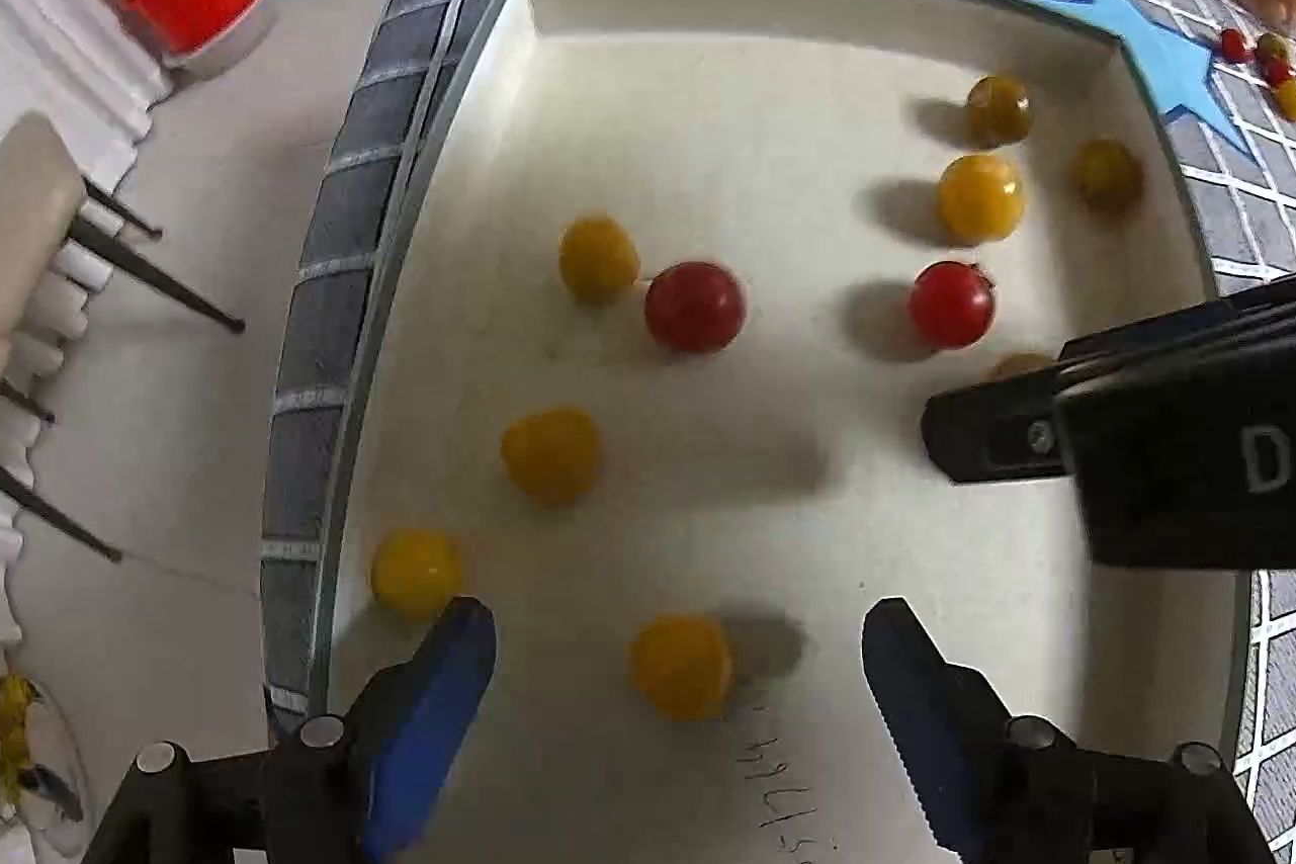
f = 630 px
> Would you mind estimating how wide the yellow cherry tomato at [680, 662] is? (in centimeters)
2.0 cm
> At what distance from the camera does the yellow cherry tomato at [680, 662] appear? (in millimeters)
113 mm
